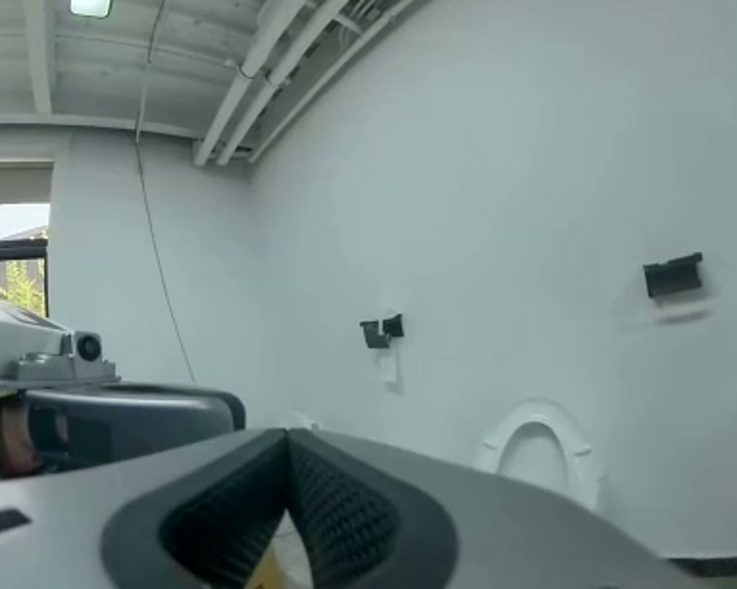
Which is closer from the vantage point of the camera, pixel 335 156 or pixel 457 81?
pixel 457 81

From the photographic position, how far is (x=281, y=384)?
2090 mm

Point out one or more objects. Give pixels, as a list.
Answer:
- seat (539, 449)

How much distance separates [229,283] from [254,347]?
51.7cm

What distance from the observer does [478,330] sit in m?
1.205

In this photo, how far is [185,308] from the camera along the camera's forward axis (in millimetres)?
1699

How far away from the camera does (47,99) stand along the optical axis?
33.67 inches

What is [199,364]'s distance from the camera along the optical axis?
5.538 feet

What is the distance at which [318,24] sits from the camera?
3.719 feet

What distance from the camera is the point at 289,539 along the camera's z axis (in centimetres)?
127.6

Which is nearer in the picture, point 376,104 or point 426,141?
point 426,141

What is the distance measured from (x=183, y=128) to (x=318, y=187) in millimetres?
1191

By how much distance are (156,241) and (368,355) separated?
1.619 metres

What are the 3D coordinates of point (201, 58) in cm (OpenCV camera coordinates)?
(-98.3, -157.1, 134.0)

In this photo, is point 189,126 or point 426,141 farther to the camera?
point 189,126

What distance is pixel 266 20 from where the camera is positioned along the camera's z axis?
114.6 cm

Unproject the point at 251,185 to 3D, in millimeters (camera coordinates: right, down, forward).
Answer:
(-990, -969, 2288)

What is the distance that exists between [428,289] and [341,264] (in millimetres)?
551
